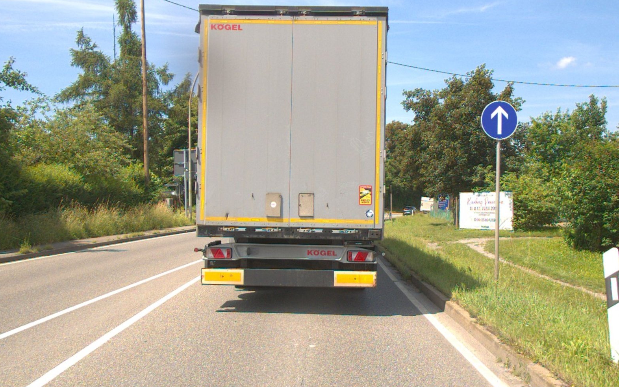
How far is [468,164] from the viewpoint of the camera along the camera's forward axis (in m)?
35.3

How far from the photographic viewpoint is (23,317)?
8.21 m

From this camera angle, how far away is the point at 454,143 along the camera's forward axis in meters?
34.9

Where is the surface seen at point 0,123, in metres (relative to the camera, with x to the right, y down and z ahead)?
(-8.27, -1.77, 17.15)

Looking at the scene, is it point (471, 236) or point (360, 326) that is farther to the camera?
point (471, 236)

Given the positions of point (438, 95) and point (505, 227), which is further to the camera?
point (438, 95)

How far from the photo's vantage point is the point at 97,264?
14.8 meters

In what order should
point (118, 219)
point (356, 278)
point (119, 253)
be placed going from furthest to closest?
point (118, 219), point (119, 253), point (356, 278)

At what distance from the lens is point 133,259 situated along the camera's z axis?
16248 mm

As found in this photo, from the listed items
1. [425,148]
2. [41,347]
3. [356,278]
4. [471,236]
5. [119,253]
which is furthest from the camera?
[425,148]

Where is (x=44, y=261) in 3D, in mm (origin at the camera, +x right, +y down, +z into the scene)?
(-6311, 1543, 15177)

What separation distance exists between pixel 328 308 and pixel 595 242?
1423cm

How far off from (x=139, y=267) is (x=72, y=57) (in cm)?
3014

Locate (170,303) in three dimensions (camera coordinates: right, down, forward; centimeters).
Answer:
(-206, 156, 944)

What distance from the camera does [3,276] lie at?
12.4 meters

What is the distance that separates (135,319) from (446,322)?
4.00m

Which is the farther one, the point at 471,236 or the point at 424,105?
the point at 424,105

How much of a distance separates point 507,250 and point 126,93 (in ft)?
82.9

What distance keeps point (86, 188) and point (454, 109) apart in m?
20.9

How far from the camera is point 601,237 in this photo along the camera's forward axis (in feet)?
65.0

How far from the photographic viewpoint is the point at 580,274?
14.8 meters

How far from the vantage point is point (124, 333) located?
23.7 ft

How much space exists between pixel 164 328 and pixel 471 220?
2659cm
